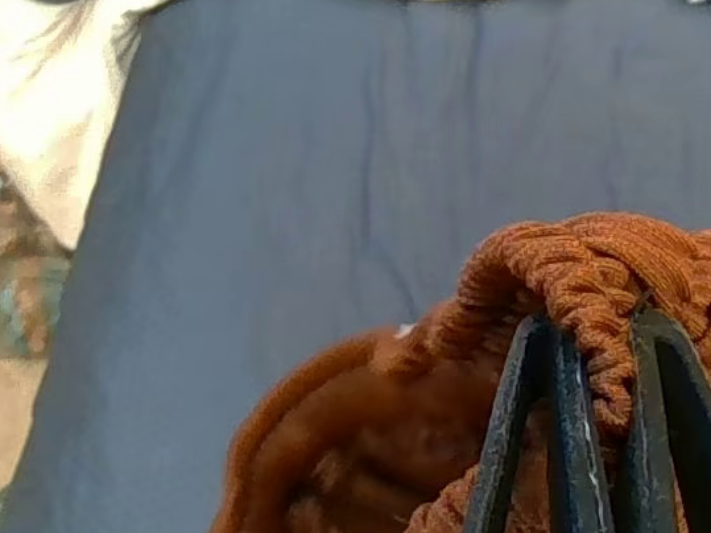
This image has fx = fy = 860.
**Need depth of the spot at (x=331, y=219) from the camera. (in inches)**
25.0 inches

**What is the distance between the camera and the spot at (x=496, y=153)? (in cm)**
68.0 centimeters

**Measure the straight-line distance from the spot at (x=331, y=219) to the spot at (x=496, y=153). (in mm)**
145 millimeters

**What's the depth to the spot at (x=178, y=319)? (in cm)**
58.5 centimeters

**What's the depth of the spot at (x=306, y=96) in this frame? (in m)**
0.682 meters

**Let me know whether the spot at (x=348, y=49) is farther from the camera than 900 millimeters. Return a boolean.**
false

